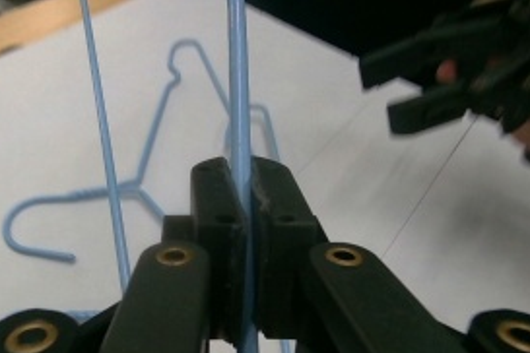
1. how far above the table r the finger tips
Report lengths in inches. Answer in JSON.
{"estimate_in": 6.4}
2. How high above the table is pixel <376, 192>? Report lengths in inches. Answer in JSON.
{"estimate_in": 0.0}
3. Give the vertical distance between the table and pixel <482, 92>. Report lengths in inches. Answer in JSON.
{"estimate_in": 4.9}
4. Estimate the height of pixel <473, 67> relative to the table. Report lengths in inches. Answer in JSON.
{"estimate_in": 4.1}
